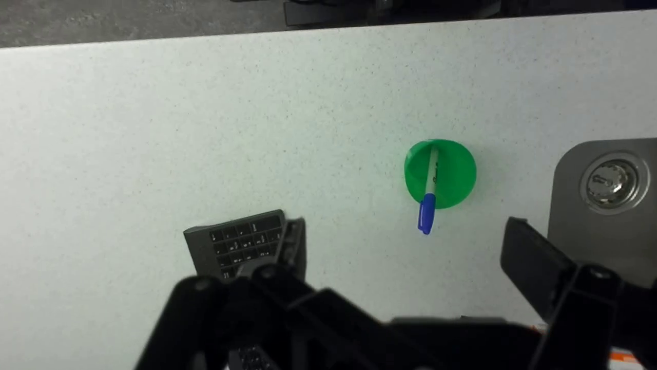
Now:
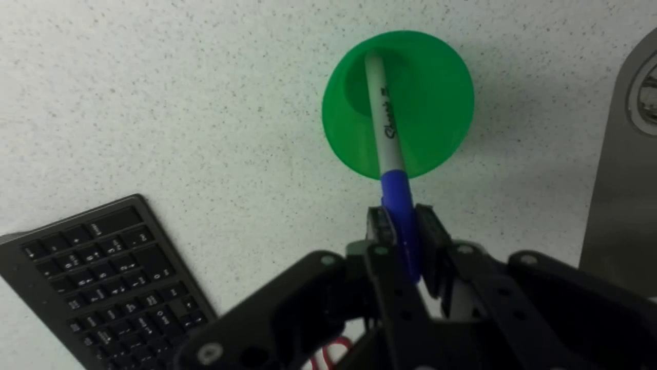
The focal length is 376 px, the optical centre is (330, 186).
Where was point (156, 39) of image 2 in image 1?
[314, 128]
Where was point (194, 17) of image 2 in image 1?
[336, 119]
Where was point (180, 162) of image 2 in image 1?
[309, 193]
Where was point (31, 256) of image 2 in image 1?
[213, 239]
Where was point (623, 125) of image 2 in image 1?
[561, 197]
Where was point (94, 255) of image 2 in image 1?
[248, 243]
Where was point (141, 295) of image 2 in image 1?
hidden
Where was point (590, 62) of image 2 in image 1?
[539, 161]
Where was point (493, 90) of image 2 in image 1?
[487, 170]
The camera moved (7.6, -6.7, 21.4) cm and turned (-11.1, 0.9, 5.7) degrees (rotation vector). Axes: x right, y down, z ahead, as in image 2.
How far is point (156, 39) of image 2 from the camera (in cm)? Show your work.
Match in image 1: (314, 128)
Lens distortion: small
Corrected for the turn = (314, 128) rotated by (11.1, -0.9, -5.7) degrees = (297, 52)
Disparity in x = 297 - 156 = 141 px
Pixels from centre = 297 - 330 = -33 px
Depth = (focal length * move right - pixels from centre * move ahead) / disparity = (376 * 7.6 - (-33) * 21.4) / 141 = (2857.6 - (-706.2)) / 141 = 3563.8 / 141 = 25.3 cm
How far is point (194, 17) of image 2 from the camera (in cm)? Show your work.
Match in image 1: (336, 119)
Lens distortion: small
Corrected for the turn = (336, 119) rotated by (11.1, -0.9, -5.7) degrees = (319, 40)
Disparity in x = 319 - 194 = 125 px
Pixels from centre = 319 - 330 = -11 px
Depth = (focal length * move right - pixels from centre * move ahead) / disparity = (376 * 7.6 - (-11) * 21.4) / 125 = (2857.6 - (-235.4)) / 125 = 3093 / 125 = 24.7 cm
